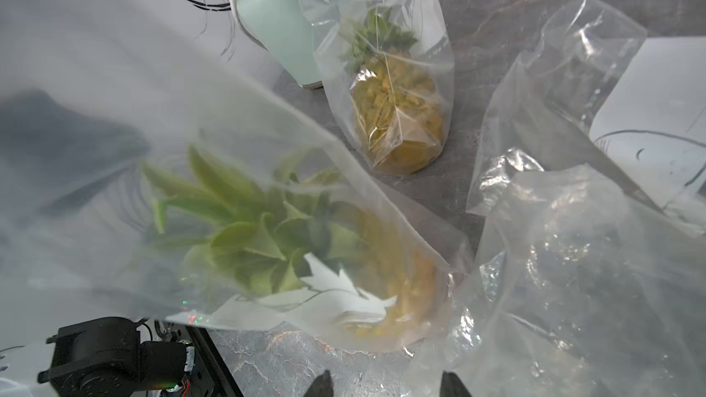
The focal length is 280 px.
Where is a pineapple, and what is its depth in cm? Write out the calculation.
Pixel: (398, 101)
Edges: (351, 97), (434, 83)
Apparent size = √((434 - 351)² + (97 - 83)²) = 84 px
True size ≈ 8.4 cm
Depth = focal length · true size / apparent size = 280 · 8.4 / 84 = 28.0 cm
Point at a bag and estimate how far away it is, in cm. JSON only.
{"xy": [384, 58], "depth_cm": 26.4}
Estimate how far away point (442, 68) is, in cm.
28.2
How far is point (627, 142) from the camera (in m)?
0.191
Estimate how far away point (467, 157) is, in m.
0.311
